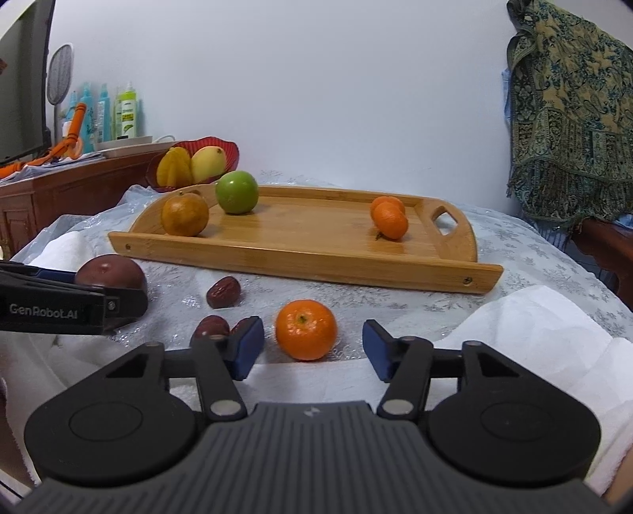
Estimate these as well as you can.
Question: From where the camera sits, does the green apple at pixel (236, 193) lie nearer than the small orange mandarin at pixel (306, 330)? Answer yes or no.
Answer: no

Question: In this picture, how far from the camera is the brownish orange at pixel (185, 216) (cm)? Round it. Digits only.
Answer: 28

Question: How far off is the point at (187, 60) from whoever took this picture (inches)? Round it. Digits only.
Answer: 28

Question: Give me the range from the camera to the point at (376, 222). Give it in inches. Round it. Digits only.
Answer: 12

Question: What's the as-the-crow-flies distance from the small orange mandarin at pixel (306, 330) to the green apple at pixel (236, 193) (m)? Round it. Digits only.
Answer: 0.25

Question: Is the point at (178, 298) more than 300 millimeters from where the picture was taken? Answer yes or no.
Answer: no

